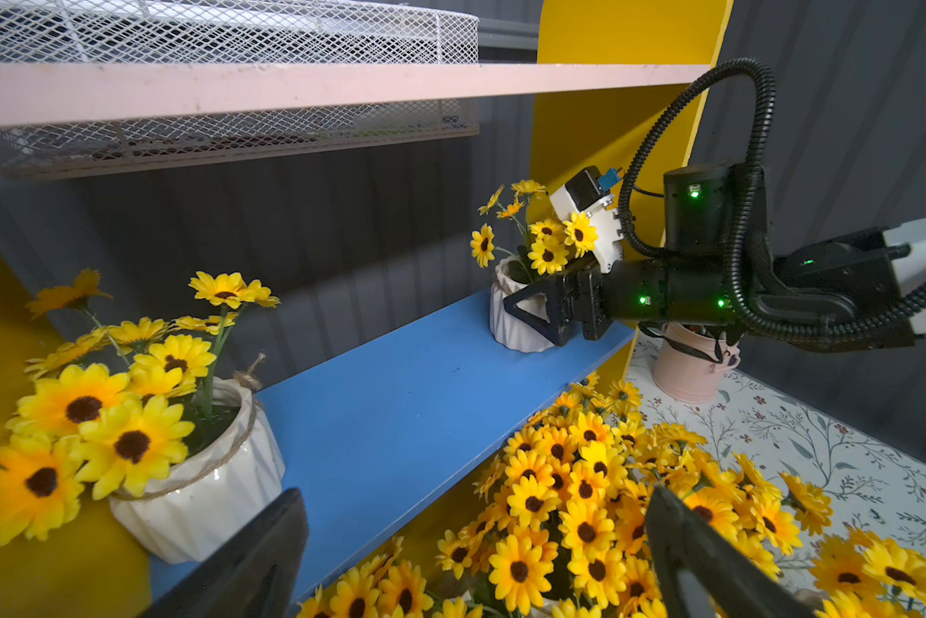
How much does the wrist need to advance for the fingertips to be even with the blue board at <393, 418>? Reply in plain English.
The blue board: 18.9 cm.
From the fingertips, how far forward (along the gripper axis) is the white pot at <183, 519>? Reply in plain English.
The white pot at <183, 519> is 7.3 cm ahead.
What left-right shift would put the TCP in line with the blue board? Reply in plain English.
Should be 7.7 cm to the left.
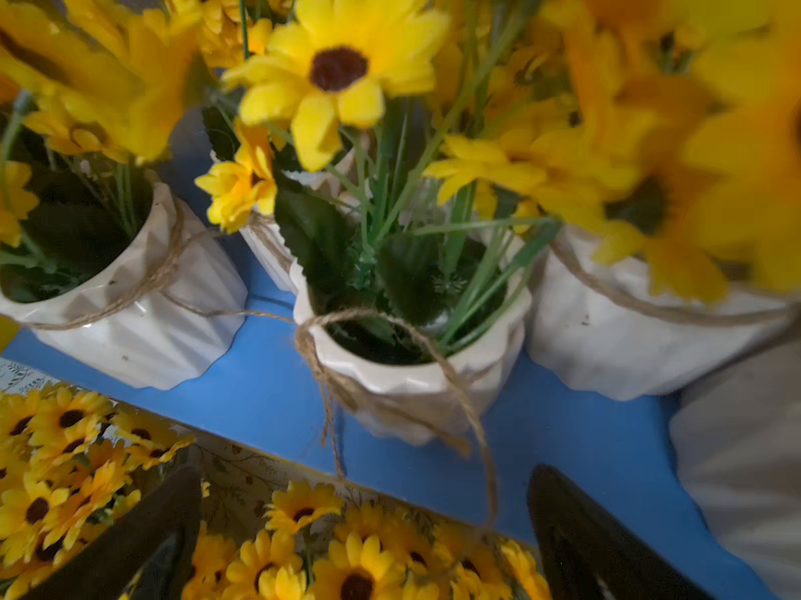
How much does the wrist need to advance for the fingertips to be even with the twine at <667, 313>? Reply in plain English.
The twine at <667, 313>: 2.9 cm.
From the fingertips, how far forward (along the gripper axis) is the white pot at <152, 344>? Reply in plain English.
The white pot at <152, 344> is 7.5 cm ahead.
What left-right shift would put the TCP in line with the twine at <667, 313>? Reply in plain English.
Should be 9.1 cm to the right.
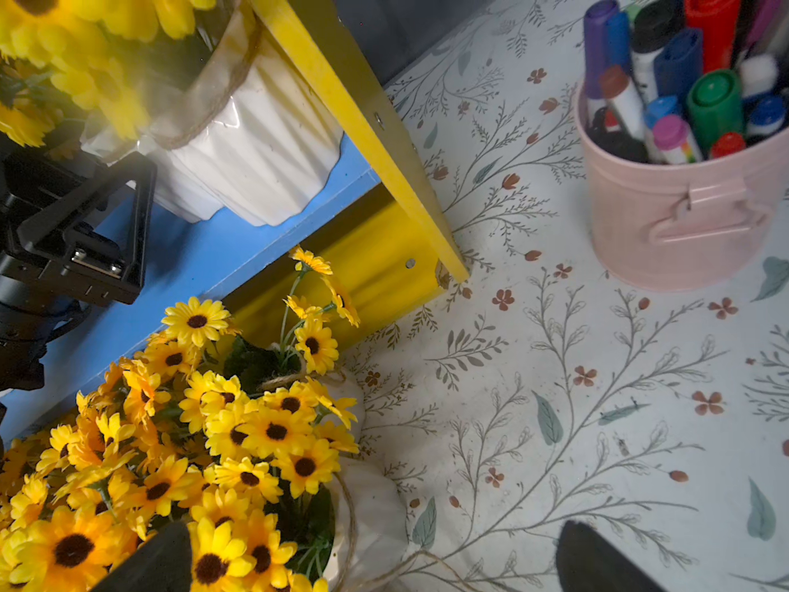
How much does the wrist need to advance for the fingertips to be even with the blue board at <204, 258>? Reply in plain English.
The blue board: 20.8 cm.
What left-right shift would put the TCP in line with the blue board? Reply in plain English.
Should be 13.3 cm to the left.
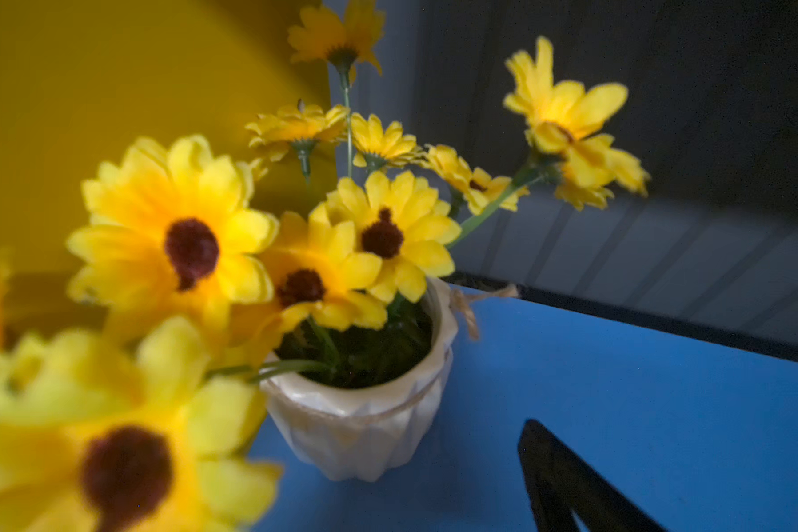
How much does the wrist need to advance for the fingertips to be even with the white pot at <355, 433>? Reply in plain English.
The white pot: 0.6 cm.
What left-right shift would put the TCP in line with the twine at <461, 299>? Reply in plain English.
Should be 3.6 cm to the right.
